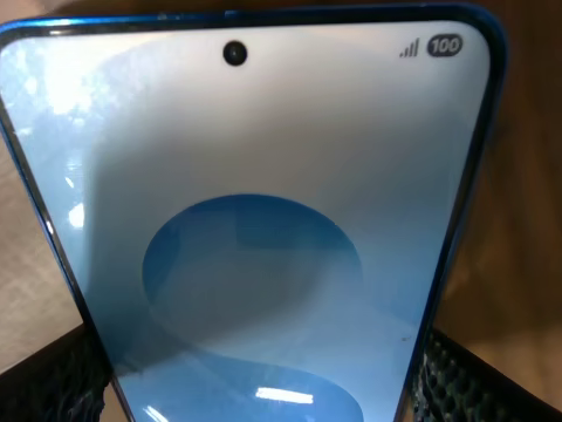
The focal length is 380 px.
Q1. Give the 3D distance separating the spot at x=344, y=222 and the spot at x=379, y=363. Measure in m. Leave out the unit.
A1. 0.040

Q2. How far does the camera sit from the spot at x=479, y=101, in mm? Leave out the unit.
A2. 60

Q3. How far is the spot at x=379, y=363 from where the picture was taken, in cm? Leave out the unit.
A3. 8.9

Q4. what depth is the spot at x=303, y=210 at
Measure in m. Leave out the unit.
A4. 0.069

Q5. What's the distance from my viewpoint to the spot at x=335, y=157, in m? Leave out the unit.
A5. 0.064

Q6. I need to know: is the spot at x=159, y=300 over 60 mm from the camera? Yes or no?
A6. Yes.

